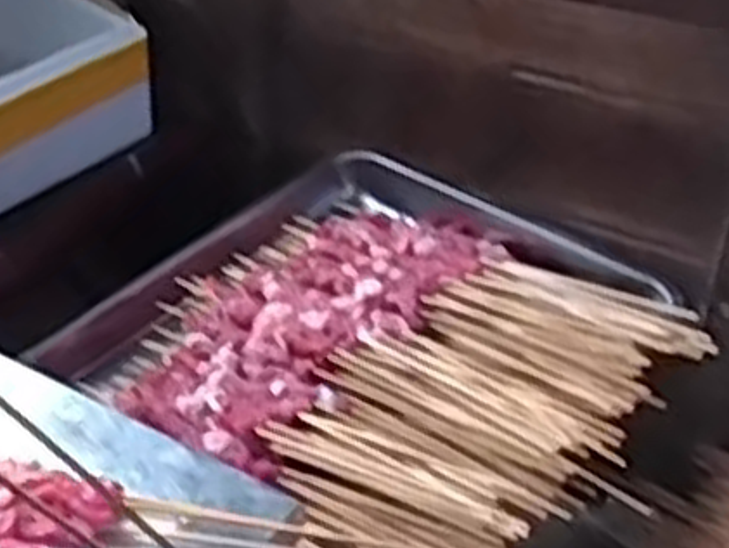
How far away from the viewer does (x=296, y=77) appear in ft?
3.77

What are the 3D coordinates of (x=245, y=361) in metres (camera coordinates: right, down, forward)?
(-0.079, 0.058, 0.806)

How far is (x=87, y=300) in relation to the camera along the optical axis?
125.9 cm

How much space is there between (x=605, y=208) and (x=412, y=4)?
23.9cm

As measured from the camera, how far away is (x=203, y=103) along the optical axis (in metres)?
1.21

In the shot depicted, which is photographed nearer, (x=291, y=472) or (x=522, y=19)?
(x=291, y=472)

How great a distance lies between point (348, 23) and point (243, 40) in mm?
121

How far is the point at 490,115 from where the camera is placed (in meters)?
1.07

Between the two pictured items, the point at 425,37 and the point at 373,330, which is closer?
the point at 373,330

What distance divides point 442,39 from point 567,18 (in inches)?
4.37

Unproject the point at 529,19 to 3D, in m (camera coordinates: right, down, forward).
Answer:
(0.132, -0.206, 1.009)

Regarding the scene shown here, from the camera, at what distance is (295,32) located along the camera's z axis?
1.12m

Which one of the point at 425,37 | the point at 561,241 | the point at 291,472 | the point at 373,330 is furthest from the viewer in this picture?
the point at 425,37

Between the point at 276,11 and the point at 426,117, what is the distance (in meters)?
0.17

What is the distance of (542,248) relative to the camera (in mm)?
957

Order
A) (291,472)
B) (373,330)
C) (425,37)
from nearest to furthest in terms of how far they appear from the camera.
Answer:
(291,472) → (373,330) → (425,37)

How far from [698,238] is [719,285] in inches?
1.73

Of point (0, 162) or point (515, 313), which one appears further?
point (0, 162)

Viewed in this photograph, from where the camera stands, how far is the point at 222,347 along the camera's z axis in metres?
0.82

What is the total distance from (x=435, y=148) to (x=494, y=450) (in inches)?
16.33

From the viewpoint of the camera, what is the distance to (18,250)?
1.02 m

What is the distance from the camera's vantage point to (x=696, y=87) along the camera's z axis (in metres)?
0.97

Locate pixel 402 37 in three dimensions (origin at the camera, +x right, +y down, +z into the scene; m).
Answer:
(0.033, -0.206, 1.072)
